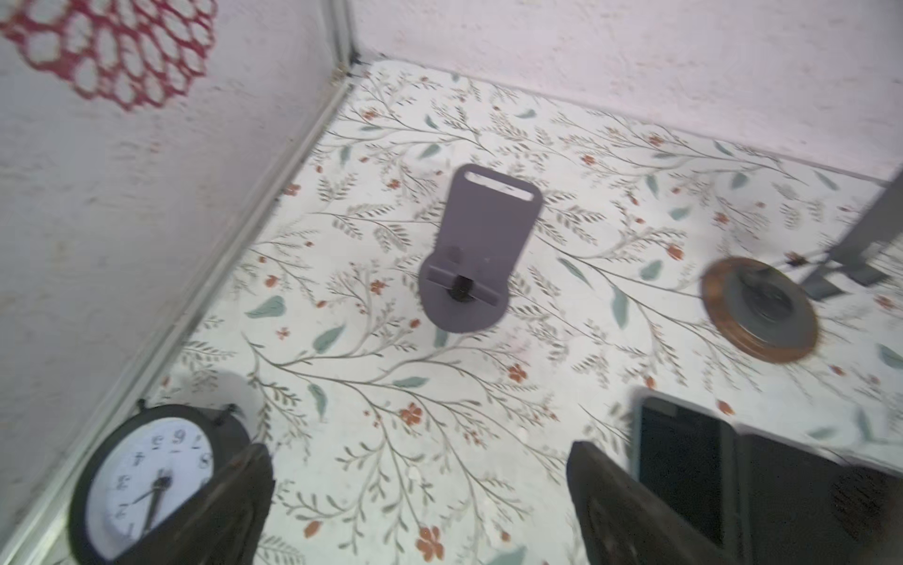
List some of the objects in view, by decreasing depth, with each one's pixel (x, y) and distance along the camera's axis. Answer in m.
round wooden coaster: [713, 281], 0.287 m
red lattice decoration: [130, 53], 0.236 m
gray phone stand: [489, 216], 0.202 m
black alarm clock: [149, 467], 0.196 m

